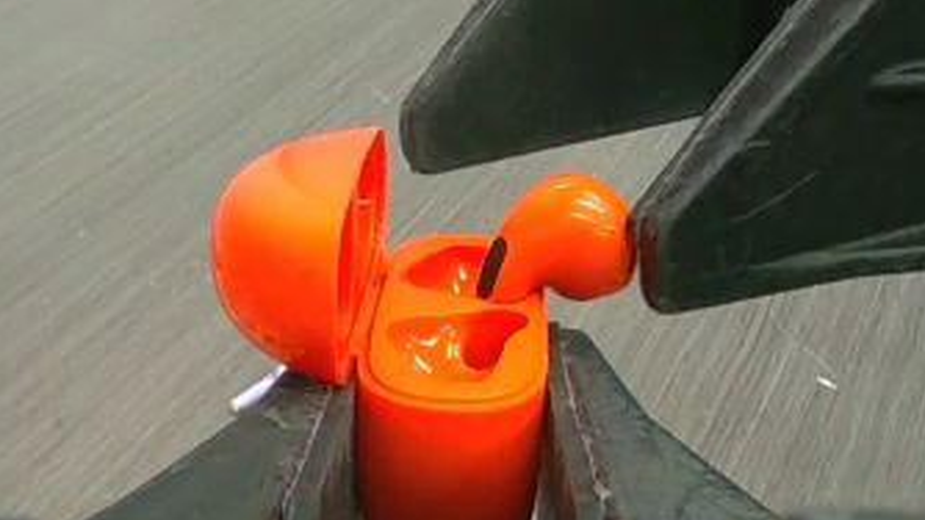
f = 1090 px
* **the orange-red earbud near 560,236 width (real):** 16 millimetres.
* **the orange-red earbud near 560,236 depth estimate:** 126 millimetres.
* **the orange-red charging case near 458,482 depth:** 109 millimetres.
* **the orange-red earbud near 560,236 to the orange-red charging case near 458,482 dist:** 32 millimetres.
